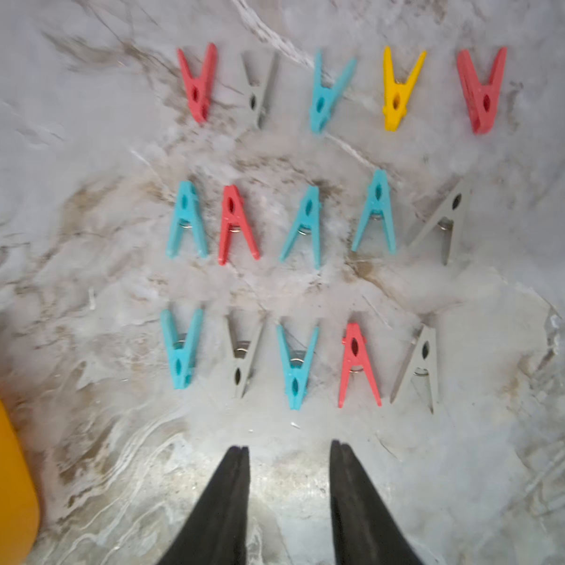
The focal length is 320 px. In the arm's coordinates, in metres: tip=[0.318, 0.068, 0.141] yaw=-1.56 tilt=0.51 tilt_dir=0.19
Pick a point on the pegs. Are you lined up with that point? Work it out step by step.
Pegs: at (310, 224)
Spot straight below the gripper: (310, 365)
Gap right in the image ≈ -0.001 m
Gap up in the image ≈ 0.092 m
Image right, in the arm's axes = (cos(yaw), sin(yaw)) = (cos(-1.56), sin(-1.56)) = (0.011, -1.000)
Image up, in the arm's axes = (-sin(yaw), cos(yaw)) = (1.000, 0.011)
Move = gap right × image right + gap up × image up = -0.001 × (0.011, -1.000) + 0.092 × (1.000, 0.011) = (0.092, 0.002) m
Goal = tip + move = (0.318, 0.068) + (0.092, 0.002) = (0.410, 0.070) m
Length of the move = √(0.092² + 0.002²) = 0.092 m
Lined up (within 0.02 m)? 0.092 ≥ 0.02, so no
